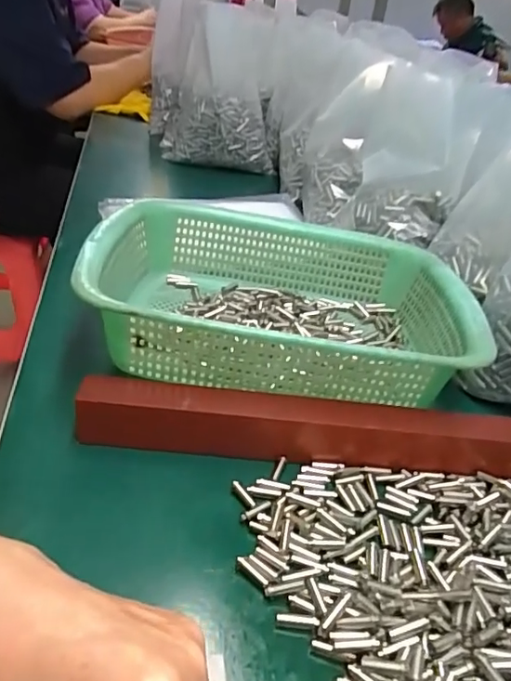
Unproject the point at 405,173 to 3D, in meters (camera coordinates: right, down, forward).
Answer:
(0.156, -0.174, 0.552)

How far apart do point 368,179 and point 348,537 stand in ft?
1.338

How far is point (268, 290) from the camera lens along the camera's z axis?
1.714 feet

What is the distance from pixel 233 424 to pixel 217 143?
24.67 inches

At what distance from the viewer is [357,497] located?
1.083 ft

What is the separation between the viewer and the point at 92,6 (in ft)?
6.826

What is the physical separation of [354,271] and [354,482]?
25.0cm

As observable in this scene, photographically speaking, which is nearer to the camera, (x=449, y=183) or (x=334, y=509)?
(x=334, y=509)

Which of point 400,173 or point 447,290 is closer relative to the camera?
point 447,290

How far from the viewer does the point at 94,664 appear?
17.3 cm

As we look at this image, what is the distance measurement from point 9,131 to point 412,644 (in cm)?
134.0

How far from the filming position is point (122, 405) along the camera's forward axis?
0.327 meters

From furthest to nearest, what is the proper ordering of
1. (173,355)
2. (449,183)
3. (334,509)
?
(449,183) → (173,355) → (334,509)

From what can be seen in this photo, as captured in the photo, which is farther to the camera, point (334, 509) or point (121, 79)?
point (121, 79)

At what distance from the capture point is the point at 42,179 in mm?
1363

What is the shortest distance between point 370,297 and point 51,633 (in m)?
0.426

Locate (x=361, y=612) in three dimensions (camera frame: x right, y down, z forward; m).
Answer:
(0.053, 0.135, 0.257)

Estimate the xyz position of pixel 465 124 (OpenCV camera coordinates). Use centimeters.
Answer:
(20.9, -21.5, 52.9)

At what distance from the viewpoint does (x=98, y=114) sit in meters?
1.053

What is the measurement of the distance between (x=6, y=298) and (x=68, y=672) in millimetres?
1730

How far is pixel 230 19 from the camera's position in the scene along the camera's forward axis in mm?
774

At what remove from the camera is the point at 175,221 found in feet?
1.673

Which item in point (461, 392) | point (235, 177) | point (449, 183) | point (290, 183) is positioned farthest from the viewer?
point (235, 177)
